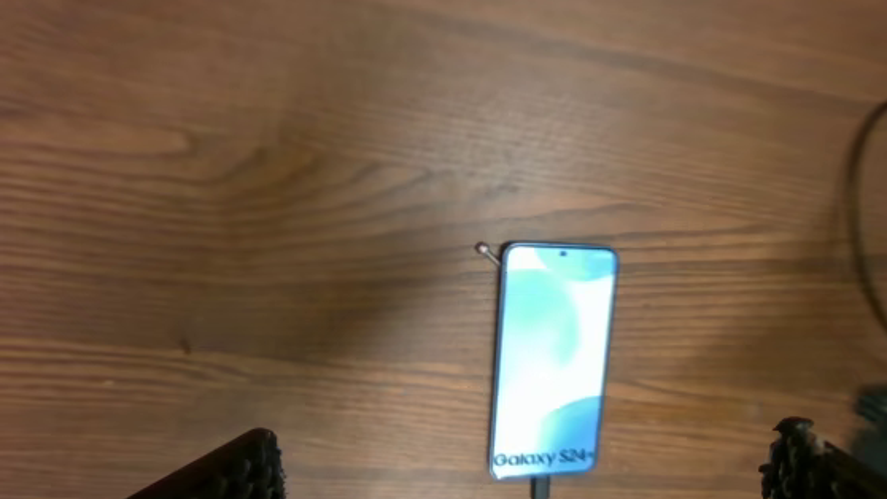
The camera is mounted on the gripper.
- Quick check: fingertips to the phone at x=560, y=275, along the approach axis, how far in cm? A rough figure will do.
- roughly 22 centimeters
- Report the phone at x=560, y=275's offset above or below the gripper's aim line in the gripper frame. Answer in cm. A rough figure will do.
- down: 7 centimeters
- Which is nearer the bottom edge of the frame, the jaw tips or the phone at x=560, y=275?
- the jaw tips
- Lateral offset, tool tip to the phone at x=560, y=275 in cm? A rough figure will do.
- right: 3 centimeters
